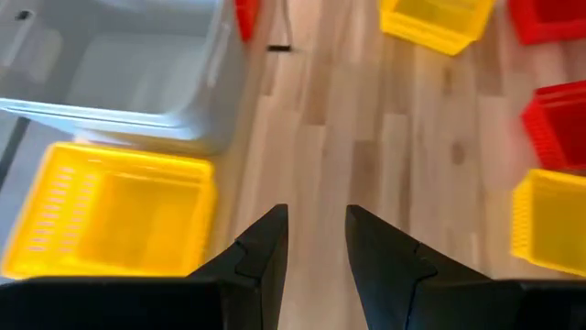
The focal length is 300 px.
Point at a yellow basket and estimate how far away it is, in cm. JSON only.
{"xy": [114, 220], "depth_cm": 29.1}
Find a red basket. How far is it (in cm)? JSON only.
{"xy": [562, 155], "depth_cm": 36.4}
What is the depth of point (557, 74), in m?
0.455
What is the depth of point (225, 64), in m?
0.258
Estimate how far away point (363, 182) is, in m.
0.432
